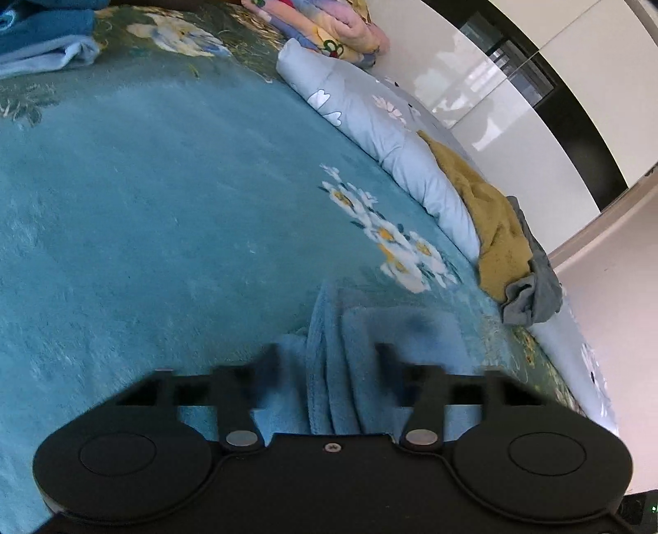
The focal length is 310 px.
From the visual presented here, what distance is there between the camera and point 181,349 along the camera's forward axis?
13.0 centimetres

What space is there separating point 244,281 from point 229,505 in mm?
147

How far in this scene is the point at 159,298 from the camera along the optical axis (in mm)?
136

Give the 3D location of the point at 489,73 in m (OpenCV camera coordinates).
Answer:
(0.831, -1.089, 1.236)

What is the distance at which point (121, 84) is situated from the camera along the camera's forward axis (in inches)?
7.72

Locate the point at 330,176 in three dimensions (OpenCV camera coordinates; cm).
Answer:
(-0.4, -11.5, 34.7)

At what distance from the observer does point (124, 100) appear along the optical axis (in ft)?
0.624

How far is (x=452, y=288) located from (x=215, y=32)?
24.76 inches

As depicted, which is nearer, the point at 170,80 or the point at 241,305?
the point at 241,305

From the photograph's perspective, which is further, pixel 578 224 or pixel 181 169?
pixel 578 224

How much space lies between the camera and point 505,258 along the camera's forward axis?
453 millimetres

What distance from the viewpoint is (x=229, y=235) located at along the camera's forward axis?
7.59 inches

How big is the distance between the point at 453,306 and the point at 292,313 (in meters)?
0.238

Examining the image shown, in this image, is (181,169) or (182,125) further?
(182,125)

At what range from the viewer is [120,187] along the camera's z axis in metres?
0.150

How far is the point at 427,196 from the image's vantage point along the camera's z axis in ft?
1.526

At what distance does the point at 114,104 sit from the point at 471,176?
2.403 feet

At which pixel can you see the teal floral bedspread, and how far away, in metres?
(144, 206), 0.157 metres
